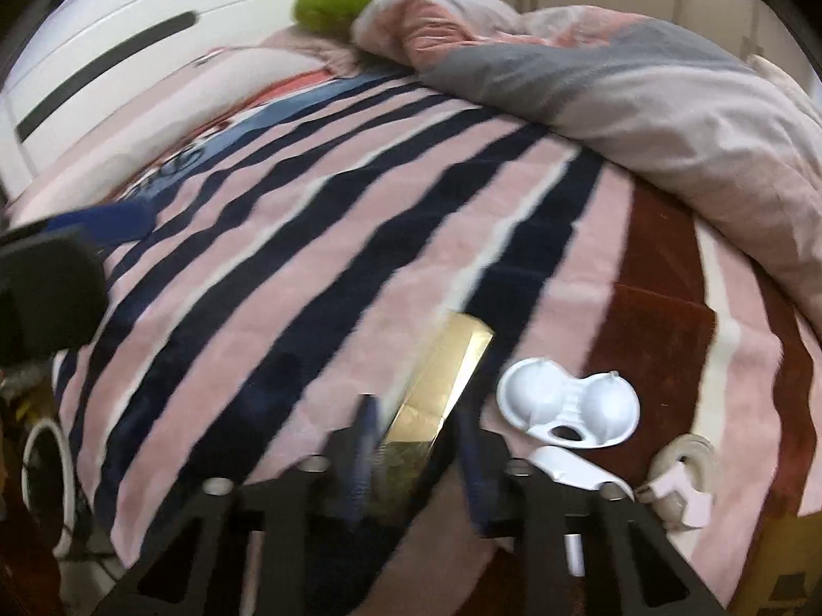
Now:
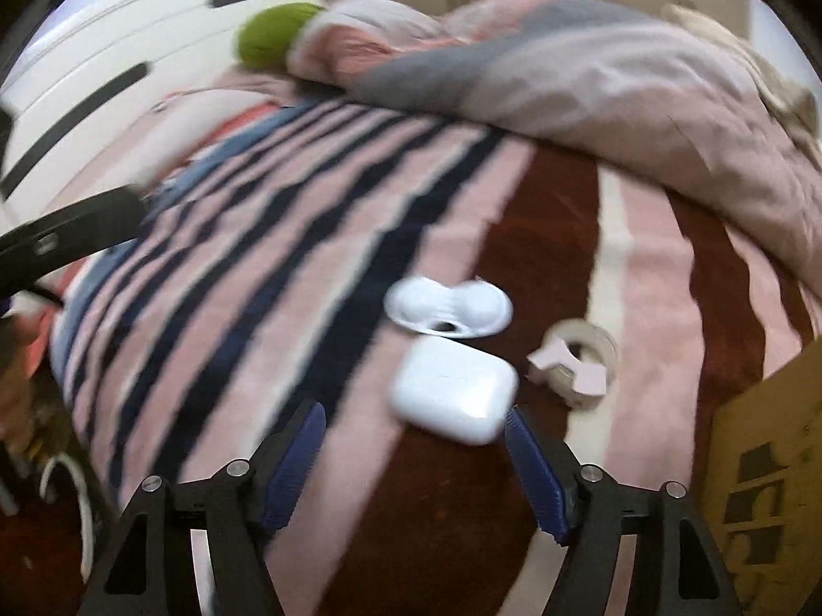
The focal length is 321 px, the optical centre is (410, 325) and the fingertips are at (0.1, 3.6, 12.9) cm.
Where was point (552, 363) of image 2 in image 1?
[669, 491]
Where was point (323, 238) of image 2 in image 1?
[403, 264]
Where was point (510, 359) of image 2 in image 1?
[625, 475]
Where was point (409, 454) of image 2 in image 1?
[503, 581]
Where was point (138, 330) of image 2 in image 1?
[139, 335]
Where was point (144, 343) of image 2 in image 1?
[146, 356]
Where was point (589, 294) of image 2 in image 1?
[698, 396]
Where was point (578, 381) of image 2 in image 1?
[688, 512]
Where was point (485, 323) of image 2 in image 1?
[614, 432]
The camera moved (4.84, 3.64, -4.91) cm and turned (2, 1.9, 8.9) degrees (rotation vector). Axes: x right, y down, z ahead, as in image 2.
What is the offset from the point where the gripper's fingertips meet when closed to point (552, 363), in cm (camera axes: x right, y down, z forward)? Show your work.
Same point in image 1: (669, 491)
Lens distortion: too large to triangulate
Estimated depth ≈ 13.6 cm
Right of the camera ≈ 6.5 cm
Down from the camera ≈ 1.8 cm
Offset = (right, down, depth) - fingertips = (6.5, 1.8, 13.6) - (0.1, 3.6, 12.9) = (6.4, -1.8, 0.7) cm
If I closed now, would that point be between the fingertips? no
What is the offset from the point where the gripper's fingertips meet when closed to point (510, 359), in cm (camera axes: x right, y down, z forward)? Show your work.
Same point in image 1: (625, 475)
Lens distortion: too large to triangulate
Estimated depth ≈ 15.1 cm
Right of the camera ≈ 4.9 cm
Down from the camera ≈ 1.7 cm
Offset = (right, down, depth) - fingertips = (4.9, 1.7, 15.1) - (0.1, 3.6, 12.9) = (4.8, -1.9, 2.2) cm
If I closed now, would that point be between the fingertips? no
